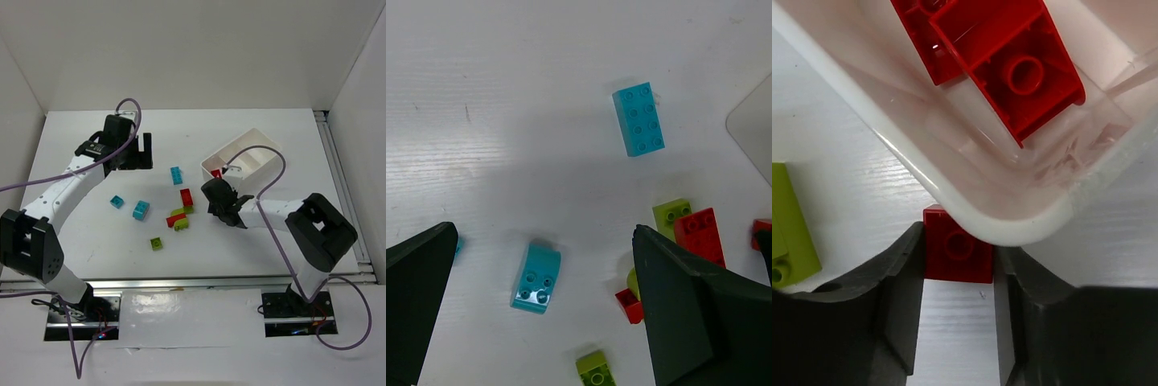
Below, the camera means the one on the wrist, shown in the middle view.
* **left/right shift for the lime brick @ (671, 213) (centimeters):** right: 12.1
* **left/right shift for the long cyan brick @ (640, 120) (centimeters):** right: 8.6
* **the lime brick @ (671, 213) range from camera (centimeters):** 30.6
* **closer_to_gripper the flat red brick @ (699, 236) or the curved cyan brick @ (538, 278):** curved cyan brick
